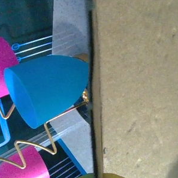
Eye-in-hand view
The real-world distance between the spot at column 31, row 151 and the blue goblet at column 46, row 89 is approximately 23.4 cm.
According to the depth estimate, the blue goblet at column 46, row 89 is 27.5 cm from the camera.
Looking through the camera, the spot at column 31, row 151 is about 46.3 cm away.
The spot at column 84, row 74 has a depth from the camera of 32.4 cm.
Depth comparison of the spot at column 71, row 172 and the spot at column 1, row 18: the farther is the spot at column 71, row 172.
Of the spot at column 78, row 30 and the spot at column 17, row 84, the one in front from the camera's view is the spot at column 17, row 84.
